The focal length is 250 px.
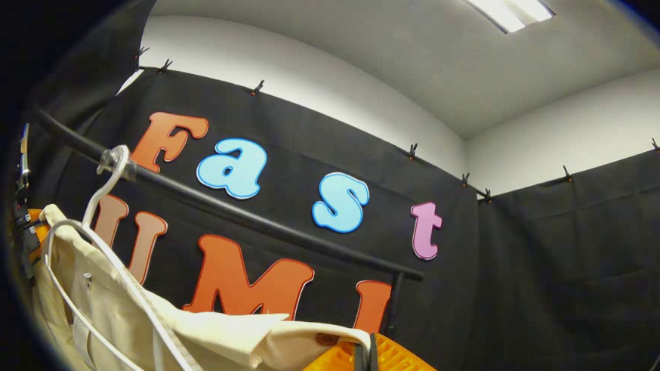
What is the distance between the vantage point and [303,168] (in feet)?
3.074

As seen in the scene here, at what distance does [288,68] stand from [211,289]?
73.56 inches

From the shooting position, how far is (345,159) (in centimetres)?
102.7

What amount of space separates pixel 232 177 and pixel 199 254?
320 mm

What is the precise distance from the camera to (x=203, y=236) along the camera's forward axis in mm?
706

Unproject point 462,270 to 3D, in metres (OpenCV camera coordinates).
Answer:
(0.663, 0.474, 1.011)

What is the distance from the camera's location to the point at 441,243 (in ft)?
3.356

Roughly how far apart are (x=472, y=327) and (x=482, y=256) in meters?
0.448

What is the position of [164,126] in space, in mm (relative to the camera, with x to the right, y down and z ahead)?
(-673, -295, 785)

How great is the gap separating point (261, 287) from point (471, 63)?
103.08 inches

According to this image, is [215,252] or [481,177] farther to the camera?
[481,177]

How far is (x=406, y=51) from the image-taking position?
6.354 feet

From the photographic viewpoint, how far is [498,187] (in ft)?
6.362

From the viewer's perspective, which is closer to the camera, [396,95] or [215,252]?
[215,252]

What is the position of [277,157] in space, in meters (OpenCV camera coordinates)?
(-0.202, -0.125, 0.913)

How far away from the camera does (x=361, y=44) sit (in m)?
2.011

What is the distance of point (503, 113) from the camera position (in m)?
2.155

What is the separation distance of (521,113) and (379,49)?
176.8 centimetres

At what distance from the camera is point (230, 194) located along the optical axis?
79.8cm

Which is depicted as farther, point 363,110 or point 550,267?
point 363,110

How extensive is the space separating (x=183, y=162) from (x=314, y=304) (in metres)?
0.758
